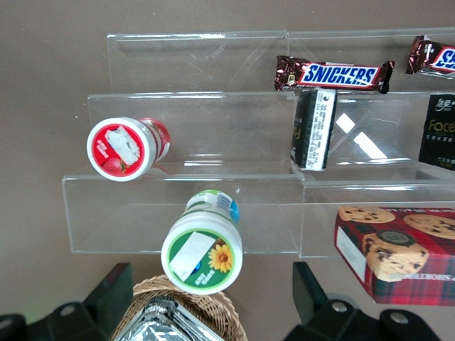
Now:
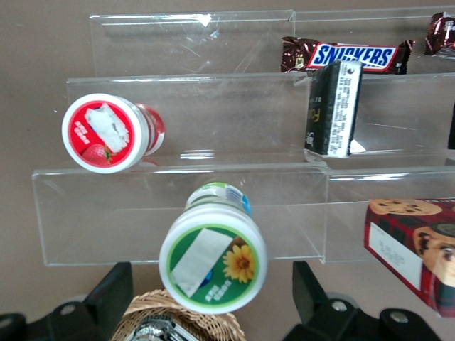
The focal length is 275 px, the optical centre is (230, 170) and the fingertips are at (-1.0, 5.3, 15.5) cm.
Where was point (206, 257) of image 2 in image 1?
[195, 253]
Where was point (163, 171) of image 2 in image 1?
[167, 179]
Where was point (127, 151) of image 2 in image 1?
[138, 164]
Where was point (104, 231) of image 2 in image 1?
[119, 225]
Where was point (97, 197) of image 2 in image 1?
[114, 198]
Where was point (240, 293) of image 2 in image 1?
[221, 279]
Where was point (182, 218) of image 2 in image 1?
[178, 223]
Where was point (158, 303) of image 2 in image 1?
[163, 286]
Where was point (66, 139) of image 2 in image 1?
[90, 154]
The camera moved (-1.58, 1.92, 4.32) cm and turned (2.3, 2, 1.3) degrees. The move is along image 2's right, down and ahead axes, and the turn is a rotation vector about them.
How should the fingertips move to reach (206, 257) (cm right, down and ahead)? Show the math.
In image 1: (195, 253)
Lens distortion: small
Corrected for the turn = (195, 253) rotated by (-2.3, -2, -1.3) degrees = (187, 267)
Disparity in x = 187 - 206 = -19 px
Pixels from centre = 187 - 230 = -43 px
Depth = (focal length × move right - pixels from centre × move ahead) / disparity = (275 × (-1.58) - (-43) × 4.32) / (-19) = (-434.5 - (-185.76)) / (-19) = -248.74 / (-19) = 13.1 cm
Right of the camera = (x - centre x) × depth / focal length = (206 - 230) × 13.1 / 275 = -1.1 cm
Down from the camera = (y - centre y) × depth / focal length = (257 - 170) × 13.1 / 275 = 4.1 cm
From the fingertips = (right, down, depth) - fingertips = (-1.1, 4.1, 13.1) - (-1.0, 5.3, 15.5) = (-0.1, -1.2, -2.4) cm
Between the fingers? maybe
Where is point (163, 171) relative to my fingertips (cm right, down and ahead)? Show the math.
In image 1: (167, 179)
Lens distortion: small
Corrected for the turn = (167, 179) rotated by (-2.3, -2, -1.3) degrees = (157, 192)
Disparity in y = 192 - 171 = 21 px
Pixels from centre = 192 - 170 = 22 px
Depth = (focal length × move down - pixels from centre × move ahead) / disparity = (275 × 1.92 - 22 × 4.32) / 21 = (528 - 95.04) / 21 = 432.96 / 21 = 20.6 cm
Right of the camera = (x - centre x) × depth / focal length = (163 - 230) × 20.6 / 275 = -5.0 cm
Down from the camera = (y - centre y) × depth / focal length = (171 - 170) × 20.6 / 275 = 0.1 cm
From the fingertips = (right, down, depth) - fingertips = (-5.0, 0.1, 20.6) - (-1.0, 5.3, 15.5) = (-4.0, -5.2, 5.1) cm
Between the fingers? no
